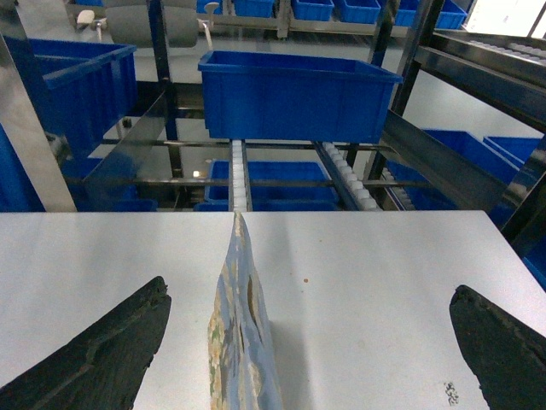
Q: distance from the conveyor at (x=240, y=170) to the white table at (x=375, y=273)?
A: 0.385 m.
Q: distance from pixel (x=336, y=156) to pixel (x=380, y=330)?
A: 0.519 m.
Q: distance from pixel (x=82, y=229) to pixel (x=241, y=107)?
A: 0.496 m.
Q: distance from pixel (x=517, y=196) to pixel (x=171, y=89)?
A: 0.925 m.
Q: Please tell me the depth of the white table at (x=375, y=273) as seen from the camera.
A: 0.395 m.
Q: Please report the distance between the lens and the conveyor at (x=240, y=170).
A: 0.690 m.
